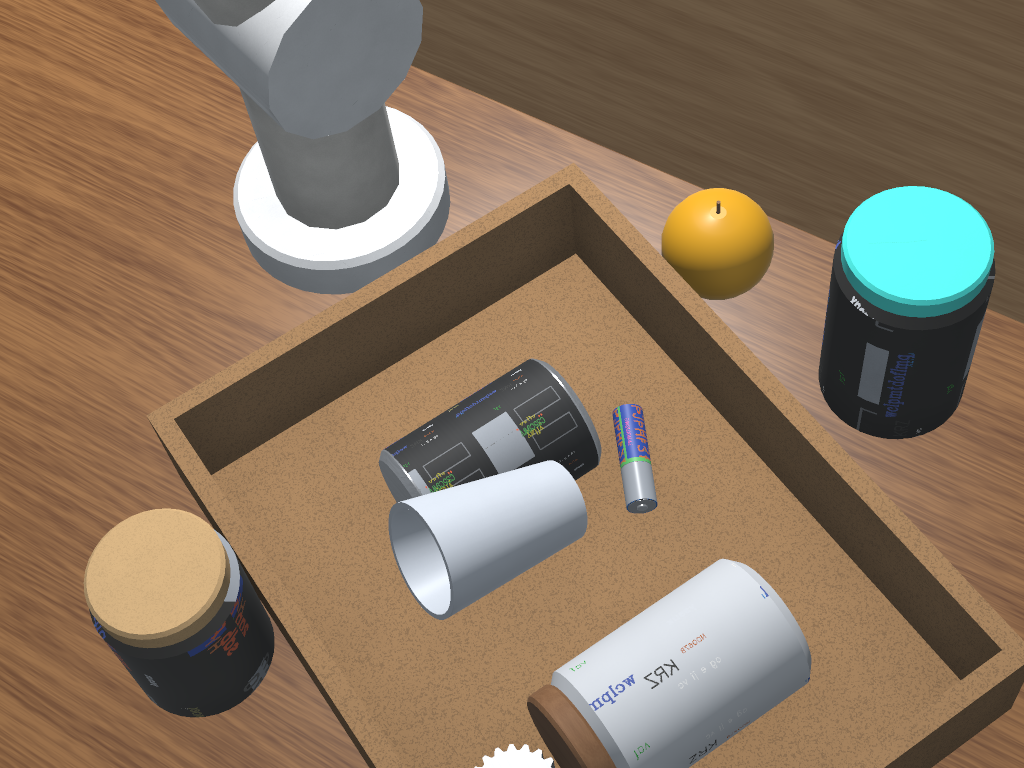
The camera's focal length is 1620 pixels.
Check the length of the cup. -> Around 10.6cm
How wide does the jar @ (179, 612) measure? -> Around 7.7cm
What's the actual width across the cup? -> Around 5.6cm
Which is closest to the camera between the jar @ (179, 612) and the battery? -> The jar
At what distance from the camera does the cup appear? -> Around 83.3cm
